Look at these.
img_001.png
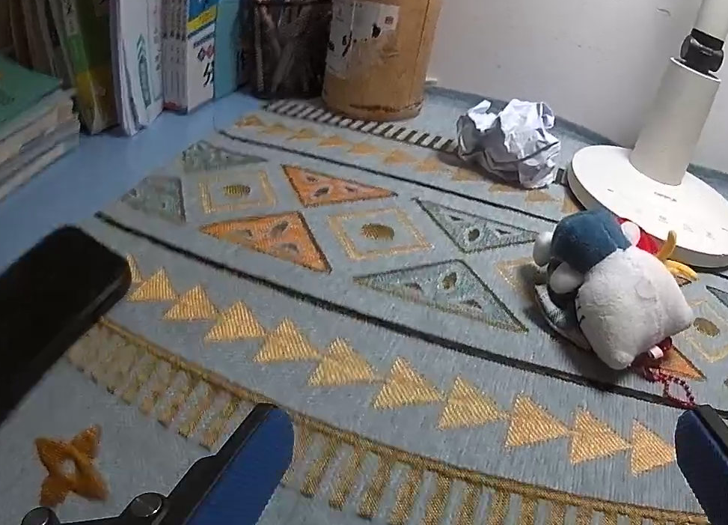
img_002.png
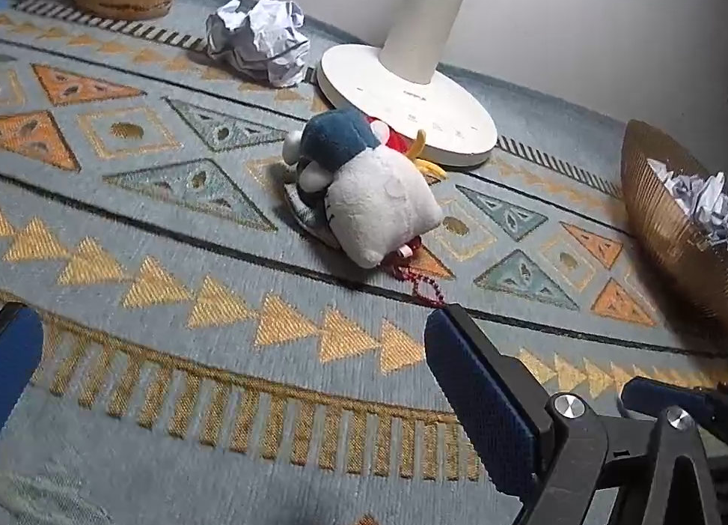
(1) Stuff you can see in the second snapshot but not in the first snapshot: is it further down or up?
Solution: down
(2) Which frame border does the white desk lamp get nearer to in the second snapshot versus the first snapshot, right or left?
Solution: left
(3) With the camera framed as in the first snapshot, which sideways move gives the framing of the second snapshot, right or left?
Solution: right
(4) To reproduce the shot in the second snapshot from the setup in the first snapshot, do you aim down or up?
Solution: down
